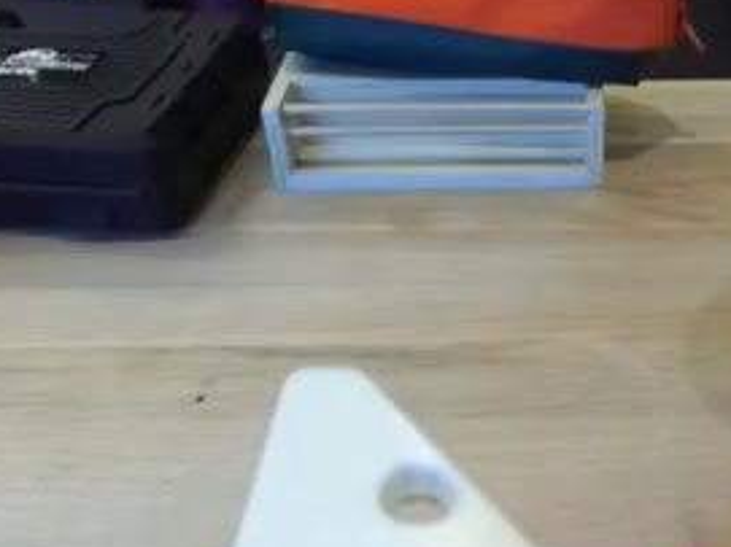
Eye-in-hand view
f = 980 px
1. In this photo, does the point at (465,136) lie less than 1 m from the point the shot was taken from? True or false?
true
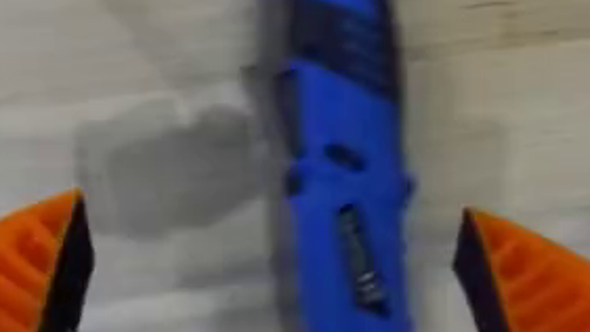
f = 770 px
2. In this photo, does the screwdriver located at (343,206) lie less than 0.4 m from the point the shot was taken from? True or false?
true
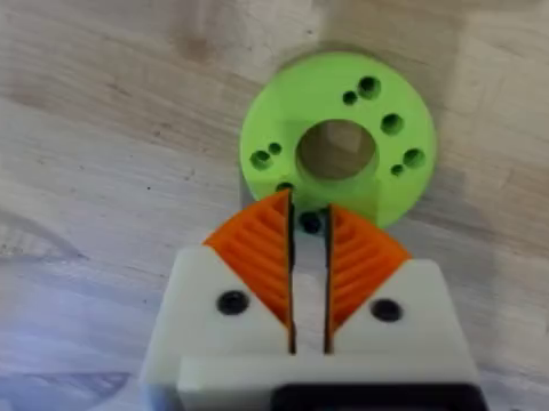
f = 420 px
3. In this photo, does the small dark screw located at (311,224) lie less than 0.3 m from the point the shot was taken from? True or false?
true
